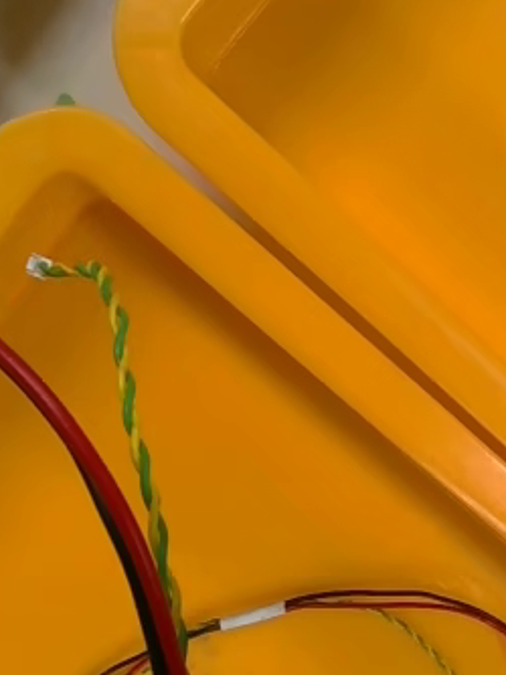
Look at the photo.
Now find how far point x=391, y=387 is from point x=150, y=342. I need it in m. Number only.

0.091

does point x=391, y=387 exceed 0.12 m in distance from the camera
Yes or no?

yes

Does point x=434, y=548 lie beyond 0.6 m of the camera? Yes or no?

no

